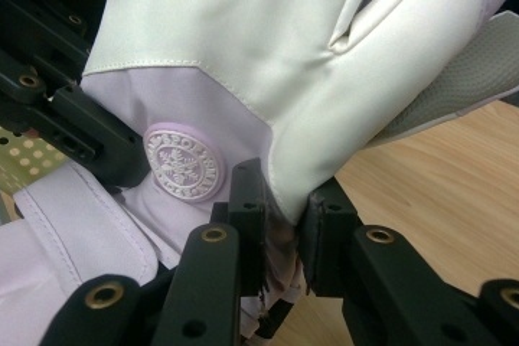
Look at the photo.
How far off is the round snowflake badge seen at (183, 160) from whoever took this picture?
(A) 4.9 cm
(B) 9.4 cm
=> B
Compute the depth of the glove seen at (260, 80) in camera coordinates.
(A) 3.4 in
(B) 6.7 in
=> A
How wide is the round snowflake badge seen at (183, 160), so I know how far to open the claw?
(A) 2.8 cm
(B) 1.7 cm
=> A
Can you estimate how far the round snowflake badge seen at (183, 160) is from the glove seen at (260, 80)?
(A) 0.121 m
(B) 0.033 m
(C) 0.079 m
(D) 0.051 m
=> B
